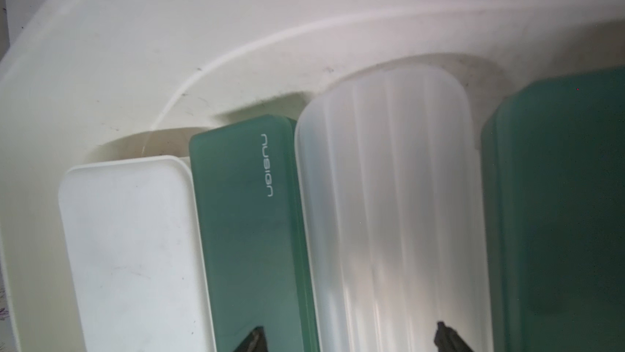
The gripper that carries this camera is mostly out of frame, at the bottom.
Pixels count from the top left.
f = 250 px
| axial distance tip to the dark green case @ (253, 229) | 0.05 m |
| Own-frame vertical TCP shift toward the dark green case @ (253, 229) | Up |
| lateral correction for the dark green case @ (253, 229) | 0.05 m left |
